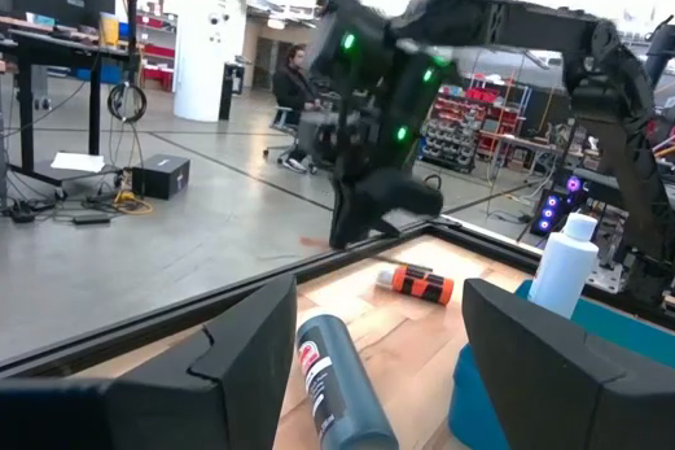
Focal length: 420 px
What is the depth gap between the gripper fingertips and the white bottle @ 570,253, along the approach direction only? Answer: About 0.303 m, forward only.
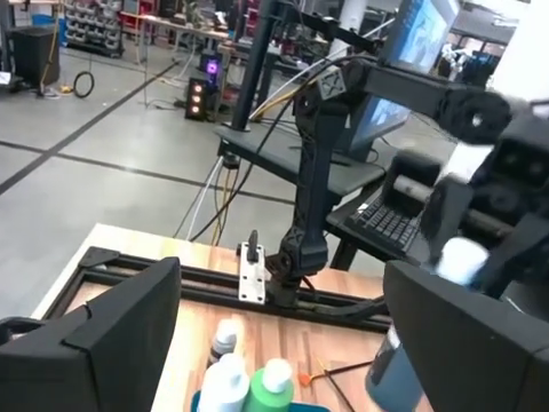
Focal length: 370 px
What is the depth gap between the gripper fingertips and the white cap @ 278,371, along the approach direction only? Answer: About 0.215 m, forward only.
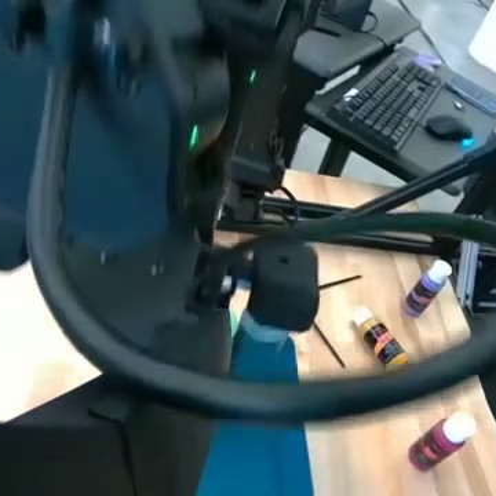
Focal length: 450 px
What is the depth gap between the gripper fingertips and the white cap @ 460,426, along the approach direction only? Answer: About 0.278 m, forward only.
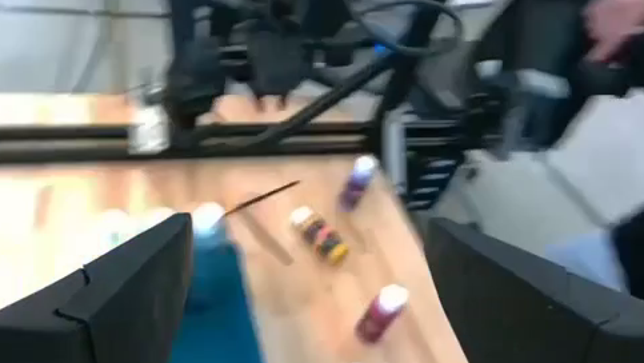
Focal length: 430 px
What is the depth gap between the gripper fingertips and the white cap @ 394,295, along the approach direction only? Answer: About 0.327 m, forward only.
